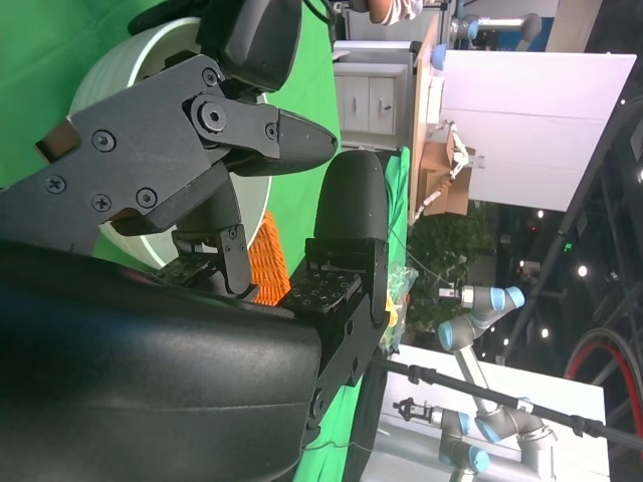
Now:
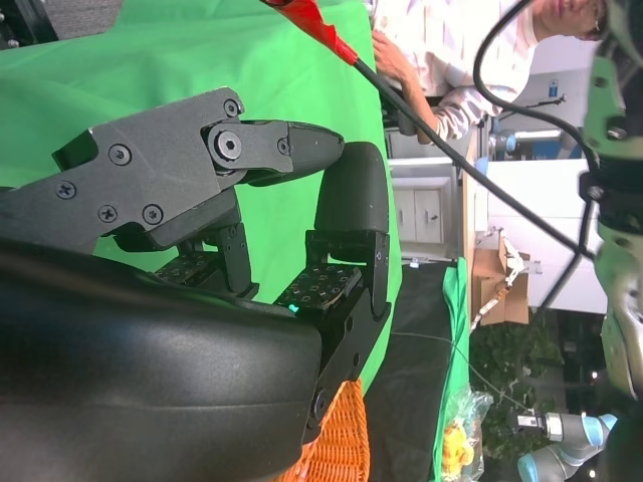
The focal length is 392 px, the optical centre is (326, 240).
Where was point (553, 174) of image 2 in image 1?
[511, 70]
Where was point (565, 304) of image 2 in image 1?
[503, 198]
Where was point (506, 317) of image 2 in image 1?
[447, 209]
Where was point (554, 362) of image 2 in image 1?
[488, 251]
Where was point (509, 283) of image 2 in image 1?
[453, 176]
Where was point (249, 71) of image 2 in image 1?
out of view
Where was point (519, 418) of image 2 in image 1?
[440, 290]
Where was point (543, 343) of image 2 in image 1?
[480, 235]
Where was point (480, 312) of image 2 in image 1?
[424, 203]
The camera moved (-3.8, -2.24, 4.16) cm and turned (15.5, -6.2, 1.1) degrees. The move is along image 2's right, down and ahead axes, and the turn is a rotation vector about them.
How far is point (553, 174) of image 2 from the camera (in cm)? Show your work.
In image 1: (511, 70)
Lens distortion: small
Without the rotation = (511, 70) rotated by (-15.5, 6.2, -1.1) degrees = (546, 176)
Parallax in x = 546 - 553 = -7 px, too small to triangulate
Depth by eye ≈ 238.3 cm
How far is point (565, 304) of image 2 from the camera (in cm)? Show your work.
In image 1: (503, 198)
Lens distortion: small
Without the rotation = (503, 198) rotated by (-15.5, 6.2, -1.1) degrees = (559, 301)
Parallax in x = 559 - 565 = -6 px, too small to triangulate
Depth by eye ≈ 265.5 cm
